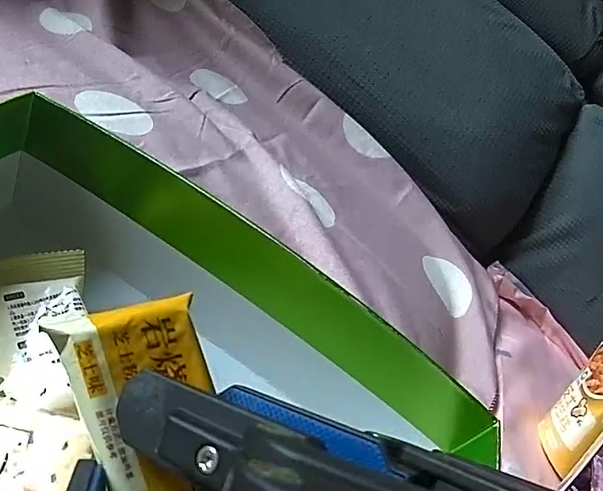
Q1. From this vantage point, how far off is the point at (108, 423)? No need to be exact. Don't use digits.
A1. One hundred six millimetres

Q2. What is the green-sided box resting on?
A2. A pink cloth with white spots

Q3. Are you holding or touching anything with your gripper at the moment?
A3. The gripper is right in front of a yellow packet, but it isn't clear from this view whether it is touching it.

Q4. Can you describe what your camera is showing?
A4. A green-sided box with a white interior holds snack packets, on a pink cloth with white spots beside dark cushions, with part of a black and blue gripper in front.

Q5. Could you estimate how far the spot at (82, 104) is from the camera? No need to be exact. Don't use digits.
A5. Three hundred sixty-three millimetres

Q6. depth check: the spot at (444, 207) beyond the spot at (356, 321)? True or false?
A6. True

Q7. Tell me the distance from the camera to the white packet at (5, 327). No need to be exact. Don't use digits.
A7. One hundred sixty-three millimetres

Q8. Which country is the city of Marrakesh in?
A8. Morocco

